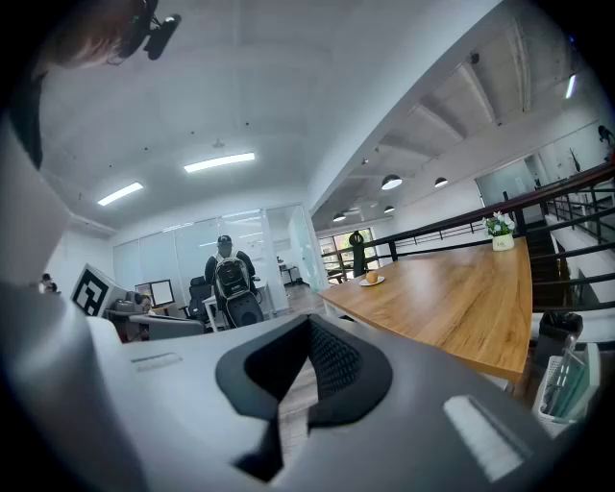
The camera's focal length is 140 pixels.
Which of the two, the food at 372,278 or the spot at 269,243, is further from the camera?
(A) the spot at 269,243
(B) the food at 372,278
A

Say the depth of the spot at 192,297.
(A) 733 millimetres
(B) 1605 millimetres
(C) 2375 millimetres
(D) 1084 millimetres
C

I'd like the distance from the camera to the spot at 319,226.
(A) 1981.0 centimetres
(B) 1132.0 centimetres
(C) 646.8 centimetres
C

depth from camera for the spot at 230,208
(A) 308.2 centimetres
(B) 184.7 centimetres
A

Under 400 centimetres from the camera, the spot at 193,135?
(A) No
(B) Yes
B

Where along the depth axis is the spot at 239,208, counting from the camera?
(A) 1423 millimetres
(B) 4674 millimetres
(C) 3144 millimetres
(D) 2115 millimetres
C

